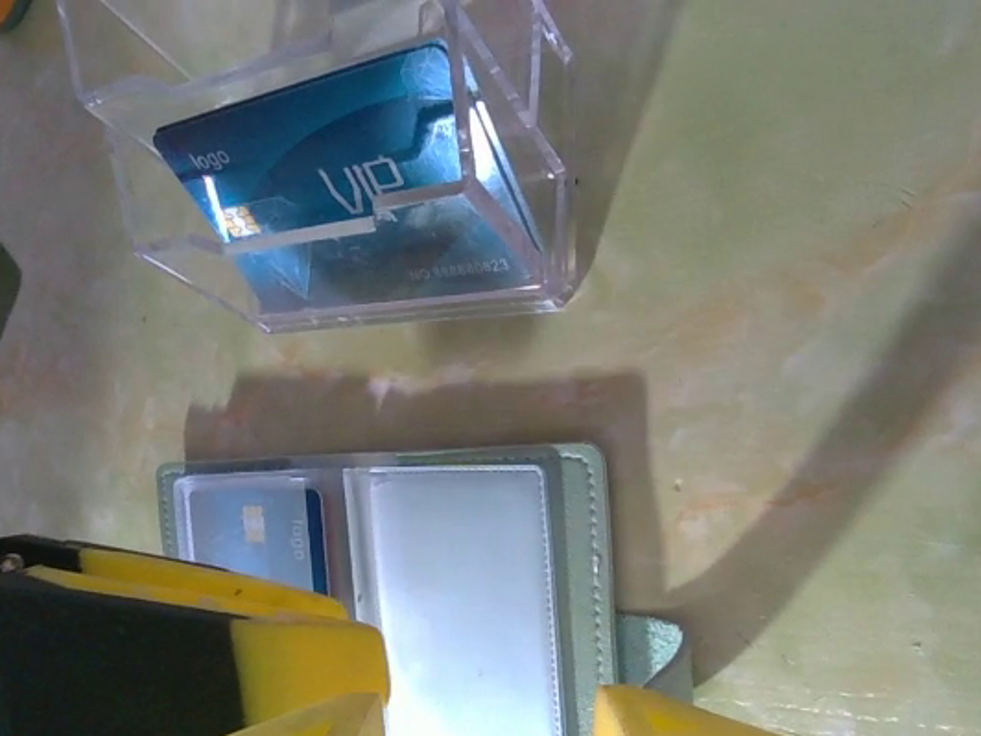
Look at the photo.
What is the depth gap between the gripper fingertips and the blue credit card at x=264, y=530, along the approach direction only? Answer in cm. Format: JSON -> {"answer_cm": 11.3}
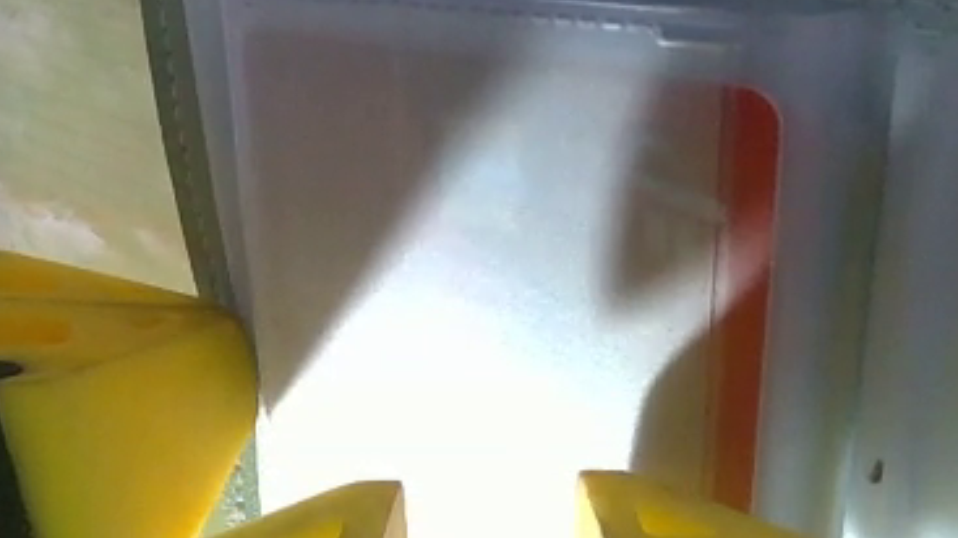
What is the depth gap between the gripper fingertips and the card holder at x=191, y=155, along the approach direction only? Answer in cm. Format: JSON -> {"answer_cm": 4.0}
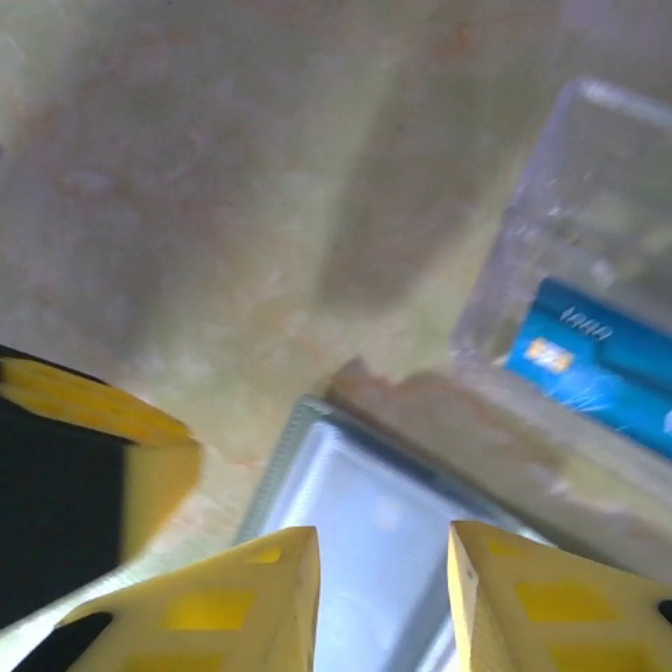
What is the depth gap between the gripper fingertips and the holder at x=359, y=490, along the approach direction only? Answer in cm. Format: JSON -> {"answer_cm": 8.0}
